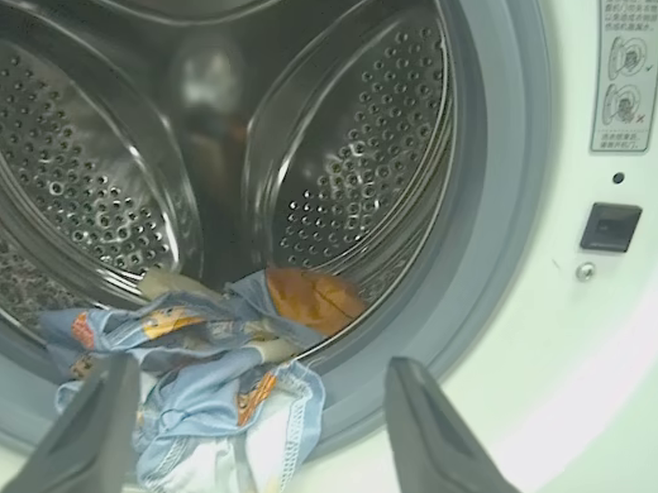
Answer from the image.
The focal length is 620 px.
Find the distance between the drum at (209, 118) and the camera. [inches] 23.0 inches
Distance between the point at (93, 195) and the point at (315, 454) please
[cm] 39.3 centimeters
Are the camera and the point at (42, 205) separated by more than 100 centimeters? No
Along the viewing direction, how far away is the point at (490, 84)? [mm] 257 millimeters
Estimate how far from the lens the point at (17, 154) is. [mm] 587 millimeters
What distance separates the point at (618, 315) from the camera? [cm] 30.4 centimeters
